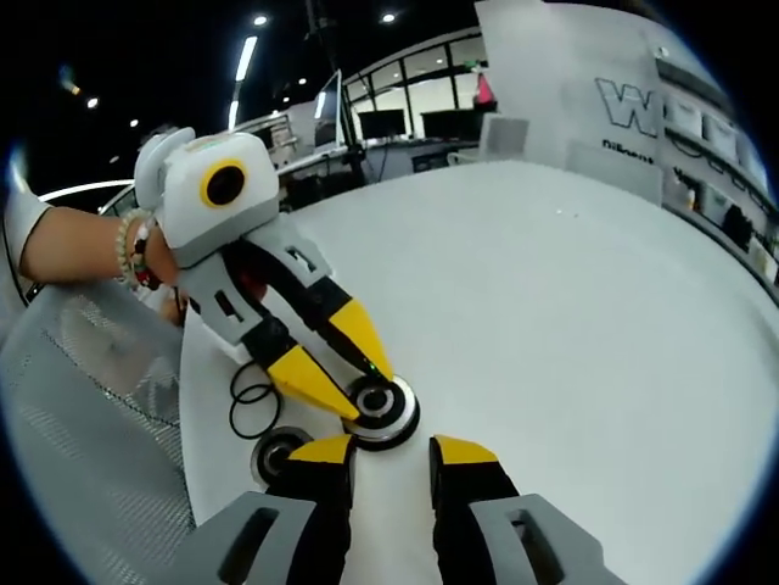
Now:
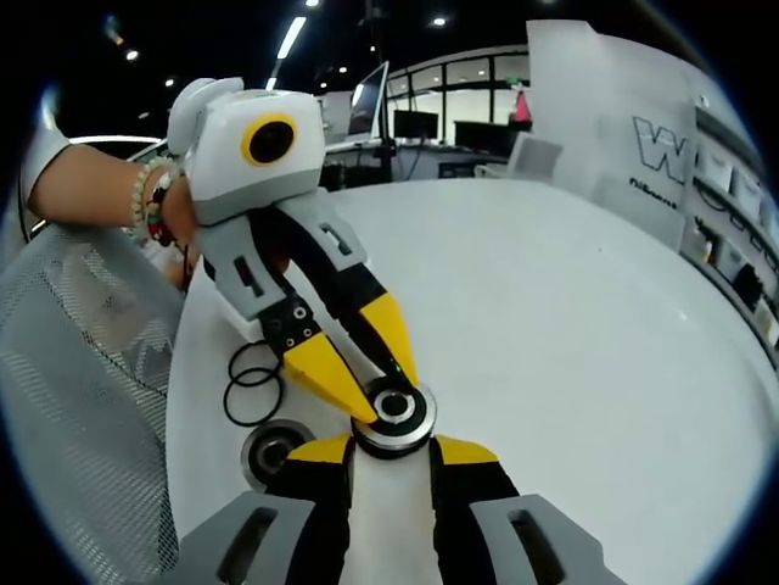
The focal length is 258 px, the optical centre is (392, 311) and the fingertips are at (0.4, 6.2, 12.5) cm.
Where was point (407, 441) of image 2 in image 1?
[390, 431]
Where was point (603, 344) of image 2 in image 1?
[585, 311]
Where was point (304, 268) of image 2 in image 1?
[279, 290]
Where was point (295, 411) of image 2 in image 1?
[293, 418]
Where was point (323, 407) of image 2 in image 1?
[313, 411]
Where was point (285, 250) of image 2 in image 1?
[259, 277]
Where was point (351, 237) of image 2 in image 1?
[315, 254]
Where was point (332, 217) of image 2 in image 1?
[296, 239]
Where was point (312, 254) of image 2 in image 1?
[282, 276]
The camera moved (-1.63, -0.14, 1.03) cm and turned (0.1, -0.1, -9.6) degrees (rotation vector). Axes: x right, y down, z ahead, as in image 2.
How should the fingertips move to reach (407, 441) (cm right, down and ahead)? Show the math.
Match in image 1: (390, 431)
Lens distortion: too large to triangulate
Depth by eye: about 10.7 cm
Right of the camera: about 0.7 cm
Down from the camera: about 5.9 cm
From the fingertips = (right, down, depth) - fingertips = (0.7, 5.9, 10.7) - (0.4, 6.2, 12.5) = (0.3, -0.3, -1.8) cm
Between the fingers? yes
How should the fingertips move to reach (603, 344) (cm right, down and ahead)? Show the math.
Match in image 1: (585, 311)
Lens distortion: too large to triangulate
Depth by eye: about 17.1 cm
Right of the camera: about 18.7 cm
Down from the camera: about 2.9 cm
From the fingertips = (right, down, depth) - fingertips = (18.7, 2.9, 17.1) - (0.4, 6.2, 12.5) = (18.3, -3.3, 4.6) cm
Between the fingers? no
